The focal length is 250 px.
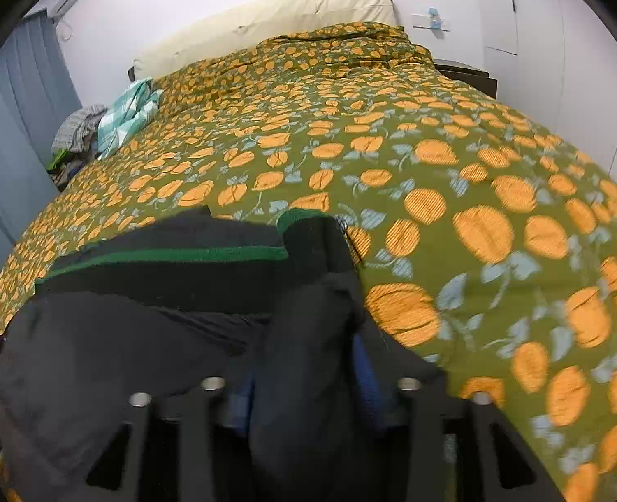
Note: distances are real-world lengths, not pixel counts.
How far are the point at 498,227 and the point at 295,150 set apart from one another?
0.762 ft

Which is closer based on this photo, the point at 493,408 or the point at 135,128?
the point at 493,408

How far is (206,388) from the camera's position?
68 mm

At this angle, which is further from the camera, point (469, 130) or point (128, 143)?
point (128, 143)

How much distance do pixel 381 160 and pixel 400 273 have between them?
0.436ft

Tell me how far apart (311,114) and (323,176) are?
22.4 cm

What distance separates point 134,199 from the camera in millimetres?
334

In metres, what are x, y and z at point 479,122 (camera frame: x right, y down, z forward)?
(0.239, -0.185, 0.264)

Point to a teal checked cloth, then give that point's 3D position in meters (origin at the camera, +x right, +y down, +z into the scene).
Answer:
(127, 115), at (-0.941, -0.733, 0.940)

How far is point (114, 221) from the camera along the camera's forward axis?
303 millimetres

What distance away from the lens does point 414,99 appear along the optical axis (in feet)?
1.206

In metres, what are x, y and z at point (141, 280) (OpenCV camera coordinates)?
(-0.101, 0.016, 0.130)

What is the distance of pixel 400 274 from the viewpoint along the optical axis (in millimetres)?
153

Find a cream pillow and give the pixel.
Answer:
[265,20]

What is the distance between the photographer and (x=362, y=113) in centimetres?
35.2

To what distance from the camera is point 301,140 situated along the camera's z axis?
1.009 feet

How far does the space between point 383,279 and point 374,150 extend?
160mm

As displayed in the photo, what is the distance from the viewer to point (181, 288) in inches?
5.05

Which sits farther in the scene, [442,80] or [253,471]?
[442,80]
